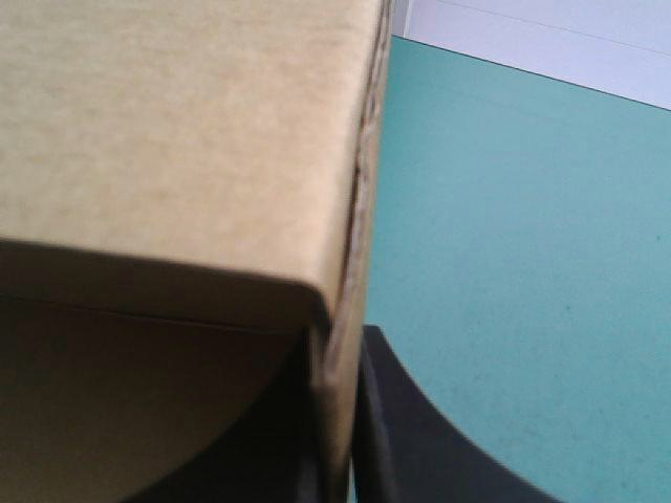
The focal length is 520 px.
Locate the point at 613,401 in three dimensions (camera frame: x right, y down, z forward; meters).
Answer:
(0.140, 0.088, 0.262)

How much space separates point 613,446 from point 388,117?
0.250m

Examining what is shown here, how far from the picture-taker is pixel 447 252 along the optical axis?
314 mm

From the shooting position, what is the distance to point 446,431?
7.7 centimetres

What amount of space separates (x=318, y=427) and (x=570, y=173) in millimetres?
333

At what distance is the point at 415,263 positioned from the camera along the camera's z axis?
307mm

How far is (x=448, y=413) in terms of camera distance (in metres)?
0.253

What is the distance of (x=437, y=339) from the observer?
27.7 cm

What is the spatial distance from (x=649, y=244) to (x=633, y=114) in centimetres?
12.9

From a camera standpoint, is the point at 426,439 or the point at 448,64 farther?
the point at 448,64

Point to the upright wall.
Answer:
(190, 136)

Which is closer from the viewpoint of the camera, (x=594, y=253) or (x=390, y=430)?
(x=390, y=430)

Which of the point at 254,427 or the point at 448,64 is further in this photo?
the point at 448,64

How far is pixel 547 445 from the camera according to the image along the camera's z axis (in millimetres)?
247

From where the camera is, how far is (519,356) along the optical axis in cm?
27.4

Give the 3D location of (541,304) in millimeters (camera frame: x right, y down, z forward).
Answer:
(117, 44, 295)

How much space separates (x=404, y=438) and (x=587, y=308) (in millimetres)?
257

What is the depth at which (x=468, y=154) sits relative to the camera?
0.367 metres
